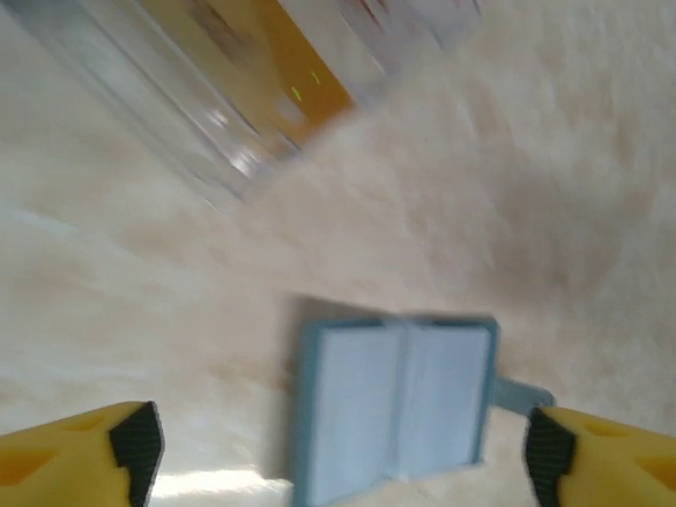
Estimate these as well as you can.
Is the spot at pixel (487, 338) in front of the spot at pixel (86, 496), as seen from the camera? No.
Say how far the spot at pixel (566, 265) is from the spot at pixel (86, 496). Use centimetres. About 36.4 centimetres apart.
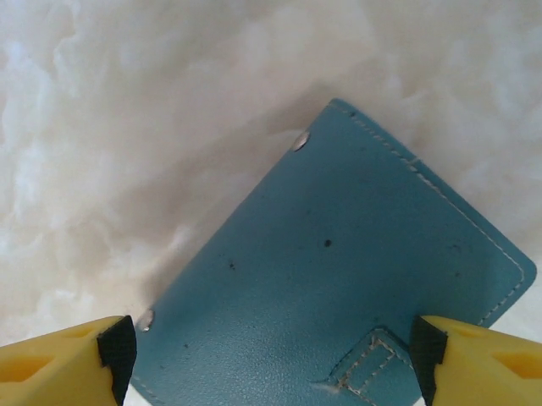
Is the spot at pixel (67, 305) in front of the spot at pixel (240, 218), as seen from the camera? No.
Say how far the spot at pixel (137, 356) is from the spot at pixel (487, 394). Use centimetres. About 9.7 centimetres apart.
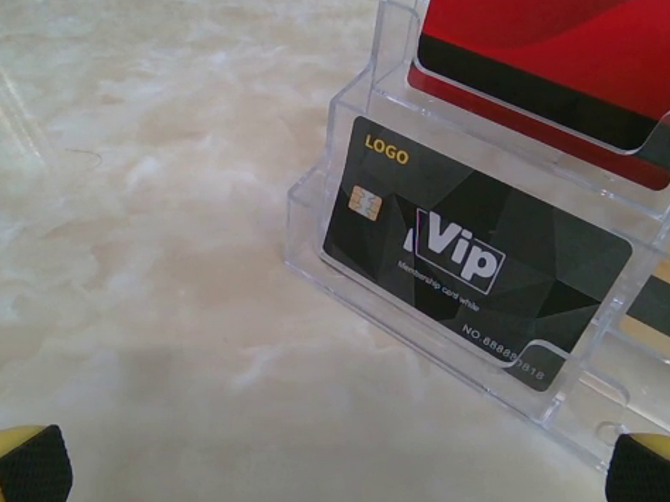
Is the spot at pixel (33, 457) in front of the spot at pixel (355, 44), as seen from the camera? Yes.
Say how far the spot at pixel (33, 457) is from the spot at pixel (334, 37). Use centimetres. About 25.9 centimetres apart.
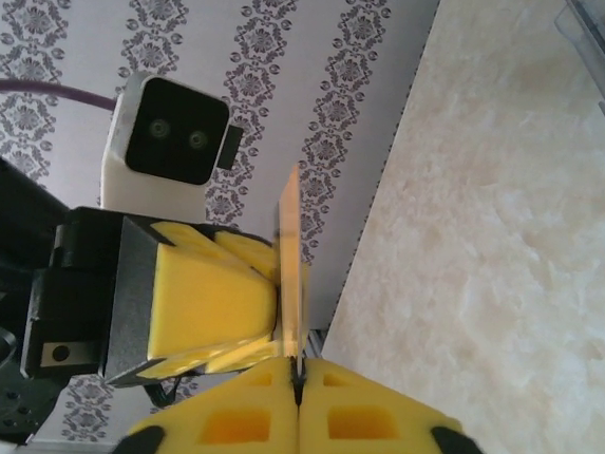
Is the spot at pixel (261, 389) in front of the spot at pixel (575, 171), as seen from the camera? Yes.
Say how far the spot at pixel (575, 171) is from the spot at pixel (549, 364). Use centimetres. About 13.7 centimetres apart.
